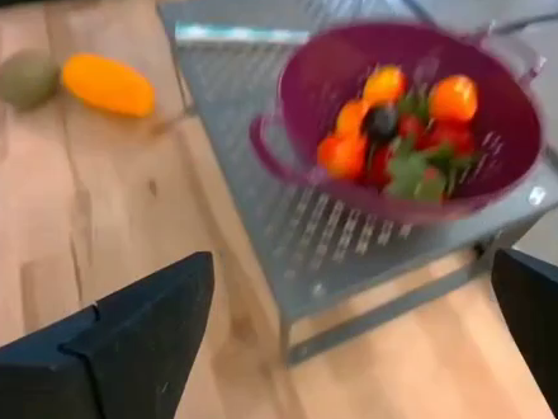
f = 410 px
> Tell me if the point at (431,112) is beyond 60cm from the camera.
No
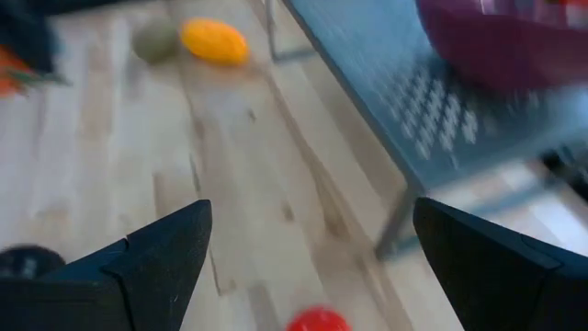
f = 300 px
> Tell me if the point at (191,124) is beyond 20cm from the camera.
Yes
